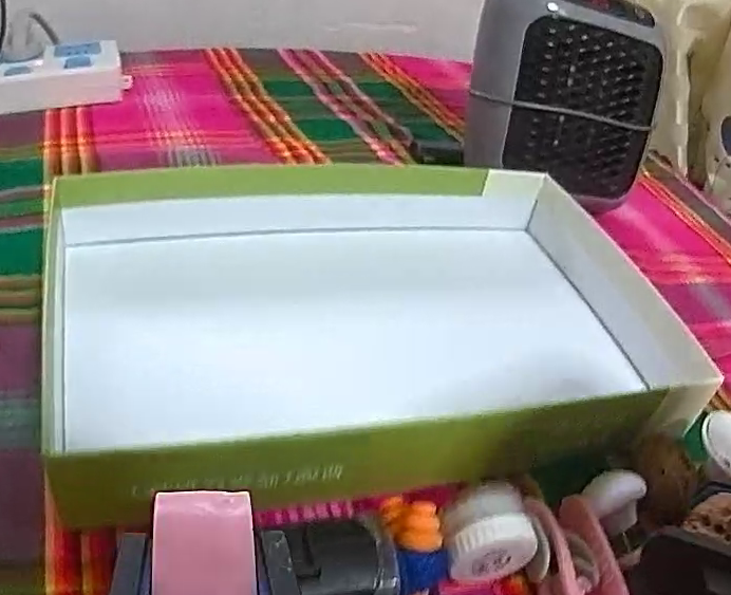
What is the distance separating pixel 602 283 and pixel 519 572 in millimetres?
154

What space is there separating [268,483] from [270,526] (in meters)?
0.01

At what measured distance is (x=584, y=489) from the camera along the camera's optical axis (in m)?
0.19

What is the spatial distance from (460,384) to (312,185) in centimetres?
10.8

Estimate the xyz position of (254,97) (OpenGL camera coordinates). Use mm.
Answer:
(-72, 141, -438)

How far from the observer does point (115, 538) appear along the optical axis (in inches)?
6.35

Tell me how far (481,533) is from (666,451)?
0.09 meters

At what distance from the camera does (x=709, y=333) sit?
31.6 cm

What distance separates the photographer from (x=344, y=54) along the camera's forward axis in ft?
1.83

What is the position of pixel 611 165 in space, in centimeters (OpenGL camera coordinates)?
(14.5, 7.8, -35.6)

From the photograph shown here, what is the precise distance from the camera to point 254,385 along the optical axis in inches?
8.57

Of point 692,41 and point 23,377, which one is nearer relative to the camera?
point 23,377

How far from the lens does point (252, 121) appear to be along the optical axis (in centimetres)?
40.0

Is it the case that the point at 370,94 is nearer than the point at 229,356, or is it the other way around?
the point at 229,356

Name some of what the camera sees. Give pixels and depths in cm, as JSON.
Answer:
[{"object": "power strip", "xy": [42, 85], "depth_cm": 36.9}, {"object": "pink clip", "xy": [582, 589], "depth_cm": 16.5}]

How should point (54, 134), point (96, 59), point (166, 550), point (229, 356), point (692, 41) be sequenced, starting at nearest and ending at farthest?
point (166, 550), point (229, 356), point (54, 134), point (96, 59), point (692, 41)

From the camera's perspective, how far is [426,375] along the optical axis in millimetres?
241

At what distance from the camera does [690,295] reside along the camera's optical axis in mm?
342
